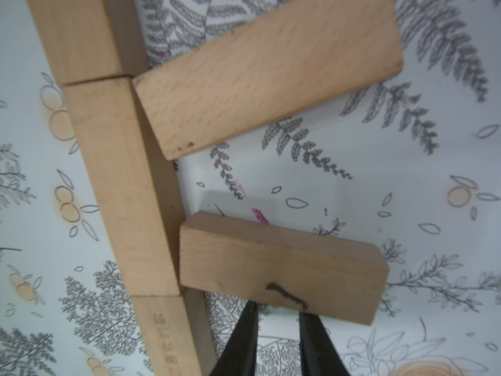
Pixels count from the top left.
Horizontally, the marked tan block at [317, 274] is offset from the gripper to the right.
